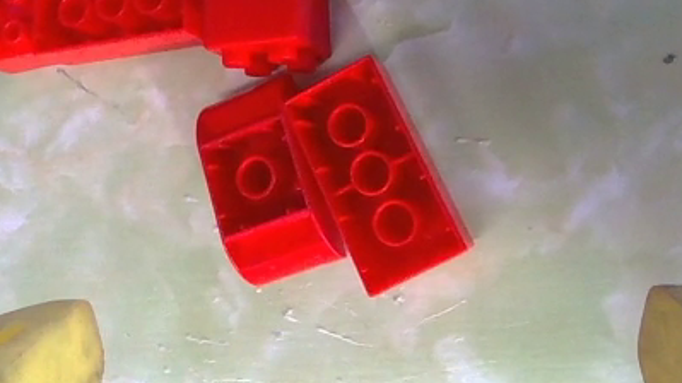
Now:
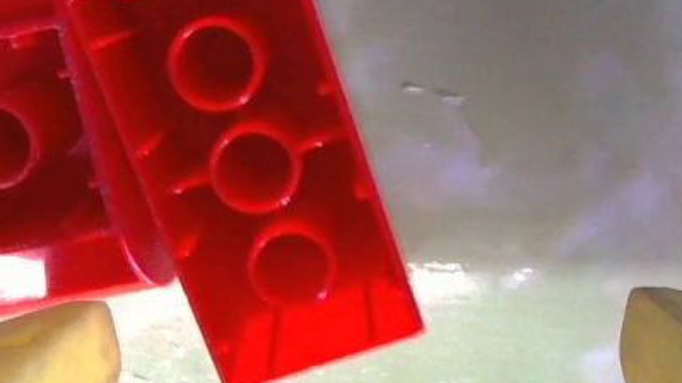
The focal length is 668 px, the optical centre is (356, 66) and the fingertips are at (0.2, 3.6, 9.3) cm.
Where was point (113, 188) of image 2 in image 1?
[307, 191]
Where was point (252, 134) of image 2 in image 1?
[368, 155]
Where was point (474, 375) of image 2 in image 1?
[532, 318]
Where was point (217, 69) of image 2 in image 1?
[350, 128]
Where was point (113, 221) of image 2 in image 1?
[308, 207]
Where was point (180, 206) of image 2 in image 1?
[339, 199]
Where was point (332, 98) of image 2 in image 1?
[402, 132]
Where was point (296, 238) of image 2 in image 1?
[395, 207]
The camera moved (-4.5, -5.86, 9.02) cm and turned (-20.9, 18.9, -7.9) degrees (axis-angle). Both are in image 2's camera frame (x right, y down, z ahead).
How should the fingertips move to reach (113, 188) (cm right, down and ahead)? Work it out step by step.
Match in image 1: (307, 191)
Lens distortion: small
Corrected for the turn = (307, 191) rotated by (20.9, -18.9, 7.9) degrees = (68, -82)
Shift in y = -82 - 188 = -270 px
Pixels from centre = -82 - 66 = -148 px
Depth = (focal length × move down - pixels from centre × move ahead) / shift = (668 × (-5.86) - (-148) × 9.02) / (-270) = (-3914.48 - (-1334.96)) / (-270) = -2579.52 / (-270) = 9.6 cm
Right of the camera = (x - centre x) × depth / focal length = (113 - 356) × 9.6 / 668 = -3.5 cm
Down from the camera = (y - centre y) × depth / focal length = (188 - 66) × 9.6 / 668 = 1.8 cm
Offset = (right, down, depth) - fingertips = (-3.5, 1.8, 9.6) - (0.2, 3.6, 9.3) = (-3.7, -1.8, 0.3) cm
Is that point where the fingertips would close? maybe
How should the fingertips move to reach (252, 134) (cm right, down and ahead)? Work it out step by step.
Match in image 1: (368, 155)
Lens distortion: small
Corrected for the turn = (368, 155) rotated by (20.9, -18.9, 7.9) degrees = (141, -111)
Shift in y = -111 - 134 = -245 px
Pixels from centre = -111 - 66 = -177 px
Depth = (focal length × move down - pixels from centre × move ahead) / shift = (668 × (-5.86) - (-177) × 9.02) / (-245) = (-3914.48 - (-1596.54)) / (-245) = -2317.94 / (-245) = 9.5 cm
Right of the camera = (x - centre x) × depth / focal length = (252 - 356) × 9.5 / 668 = -1.5 cm
Down from the camera = (y - centre y) × depth / focal length = (134 - 66) × 9.5 / 668 = 1.0 cm
Offset = (right, down, depth) - fingertips = (-1.5, 1.0, 9.5) - (0.2, 3.6, 9.3) = (-1.7, -2.6, 0.2) cm
Is that point where the fingertips would close? no
